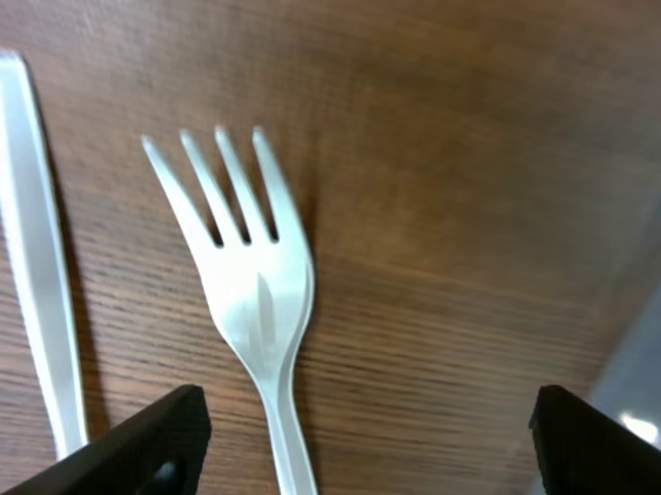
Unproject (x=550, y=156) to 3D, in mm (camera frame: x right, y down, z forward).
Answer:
(52, -22, 102)

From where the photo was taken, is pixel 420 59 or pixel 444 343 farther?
pixel 444 343

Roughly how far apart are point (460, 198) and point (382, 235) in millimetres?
21

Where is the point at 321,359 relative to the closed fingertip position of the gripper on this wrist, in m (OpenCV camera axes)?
(-0.011, -0.003, 0.028)

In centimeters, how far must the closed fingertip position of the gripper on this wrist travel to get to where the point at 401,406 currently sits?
3.9

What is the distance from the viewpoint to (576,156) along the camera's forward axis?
102 mm

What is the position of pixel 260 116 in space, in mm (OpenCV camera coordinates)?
(-15, -28, 99)

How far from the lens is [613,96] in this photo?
0.316 ft

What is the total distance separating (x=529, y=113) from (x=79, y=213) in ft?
0.345

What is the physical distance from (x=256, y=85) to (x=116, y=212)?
1.71 inches

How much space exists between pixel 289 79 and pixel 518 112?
52 millimetres

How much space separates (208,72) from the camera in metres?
0.095

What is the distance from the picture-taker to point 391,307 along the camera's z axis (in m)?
0.117

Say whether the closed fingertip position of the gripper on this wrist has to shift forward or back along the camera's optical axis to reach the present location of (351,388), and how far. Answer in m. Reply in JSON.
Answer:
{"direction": "forward", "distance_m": 0.032}

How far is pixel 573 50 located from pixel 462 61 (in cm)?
2.5

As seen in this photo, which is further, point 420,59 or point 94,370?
point 94,370

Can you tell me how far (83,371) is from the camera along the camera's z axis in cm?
12.3

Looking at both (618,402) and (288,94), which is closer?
(288,94)

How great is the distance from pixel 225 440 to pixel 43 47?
0.351 ft

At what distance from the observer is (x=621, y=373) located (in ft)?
0.415

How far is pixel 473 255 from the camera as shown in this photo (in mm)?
111

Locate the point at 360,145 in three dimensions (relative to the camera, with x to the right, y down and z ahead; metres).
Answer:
(0.007, -0.023, 0.101)

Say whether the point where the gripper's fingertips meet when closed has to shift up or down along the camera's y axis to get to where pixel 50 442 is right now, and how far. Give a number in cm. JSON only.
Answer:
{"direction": "down", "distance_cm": 2.0}

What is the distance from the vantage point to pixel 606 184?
0.342 feet

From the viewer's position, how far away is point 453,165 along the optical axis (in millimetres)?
103
